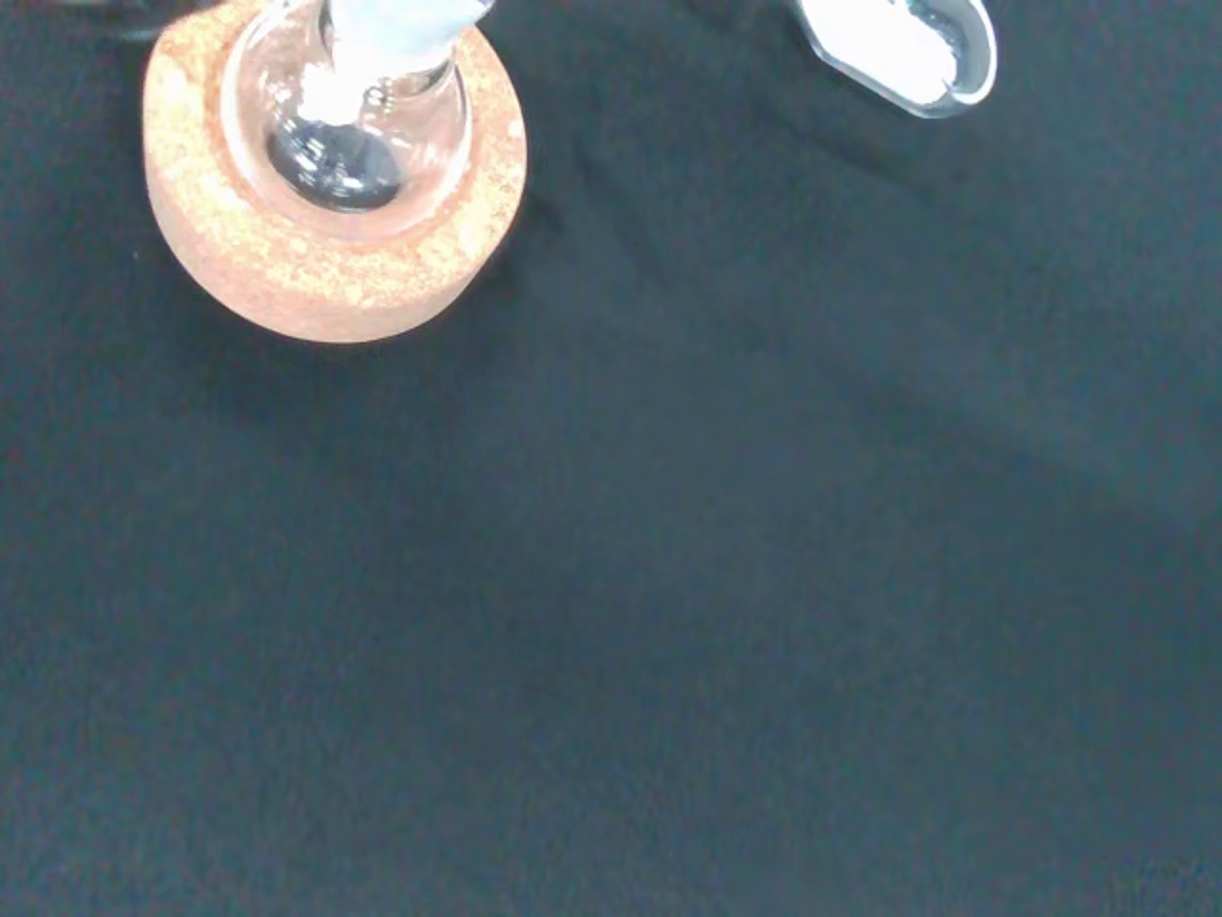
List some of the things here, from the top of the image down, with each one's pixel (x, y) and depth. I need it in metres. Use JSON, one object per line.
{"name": "clear glass flask", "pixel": [348, 119], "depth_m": 0.225}
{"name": "round cork ring", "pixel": [273, 272], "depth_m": 0.233}

